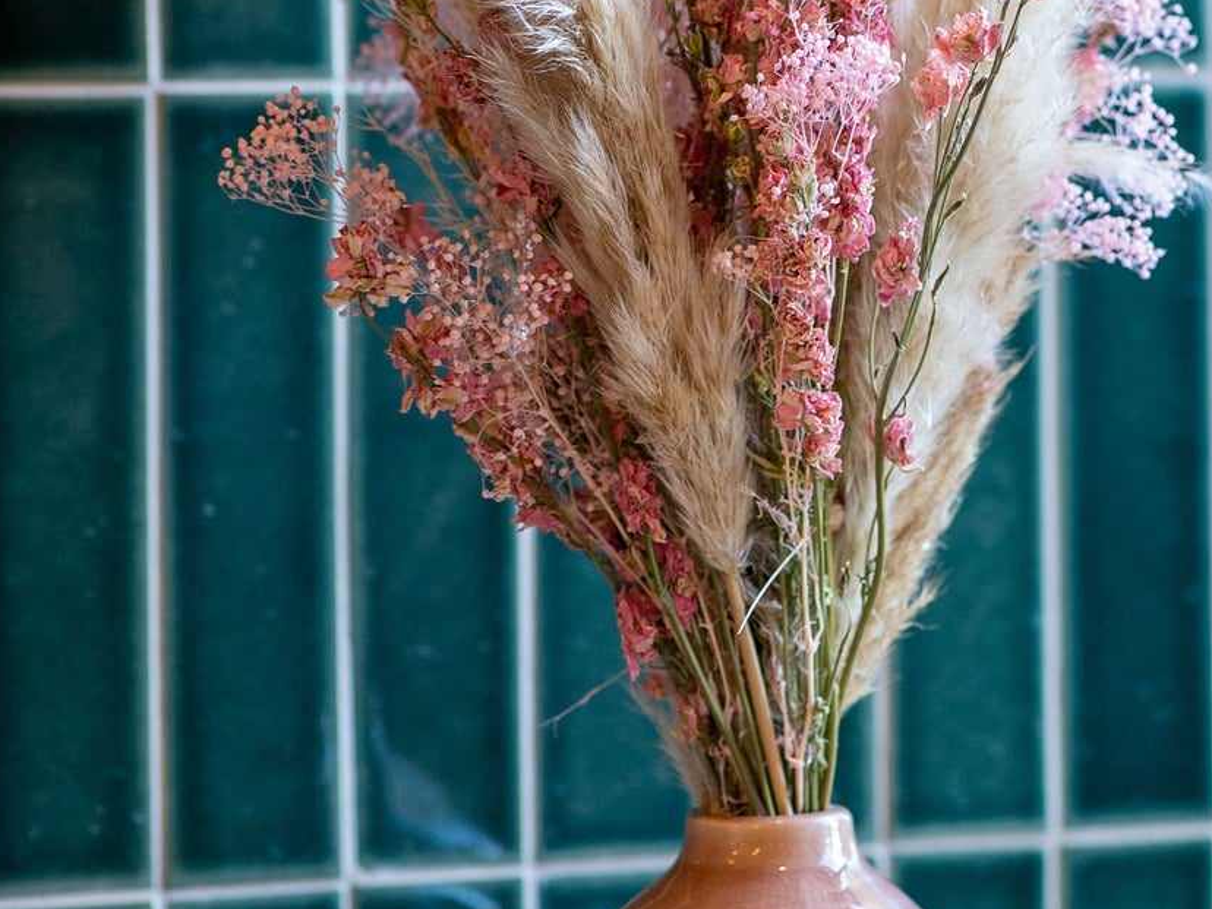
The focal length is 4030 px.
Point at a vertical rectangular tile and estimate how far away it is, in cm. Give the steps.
Location: (246, 518)
Opposite edges: (234, 100), (256, 868)
Apparent span = √((256 − 234)² + (868 − 100)²) = 768 px
Real span ≈ 25.2 cm
Distance from the camera = focal length × real span / apparent span = 4030 × 25.2 / 768 = 132.2 cm
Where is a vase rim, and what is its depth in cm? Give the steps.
Location: (769, 840)
Opposite edges: (684, 840), (854, 840)
Apparent span = 854 − 684 = 170 px
Real span ≈ 4.8 cm
Distance from the camera = focal length × real span / apparent span = 4030 × 4.8 / 170 = 113.8 cm
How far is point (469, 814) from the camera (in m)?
1.337
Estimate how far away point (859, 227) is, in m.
1.111
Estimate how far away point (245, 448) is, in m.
1.322
